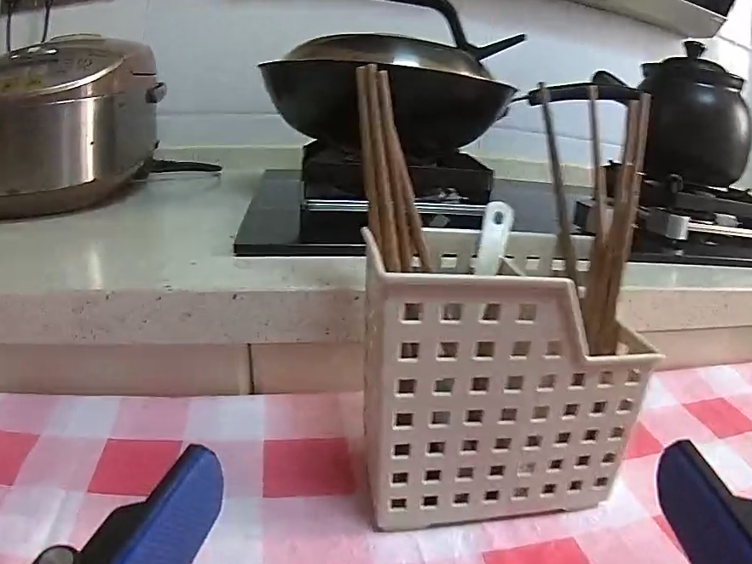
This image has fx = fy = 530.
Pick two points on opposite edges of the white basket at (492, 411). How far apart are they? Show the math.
True size ≈ 16.0 cm
Edges: (512, 234), (513, 515)
Apparent size = √((513 − 512)² + (515 − 234)²) = 281 px
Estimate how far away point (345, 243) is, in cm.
42.2
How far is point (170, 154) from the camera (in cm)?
79.7
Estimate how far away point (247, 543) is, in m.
0.245
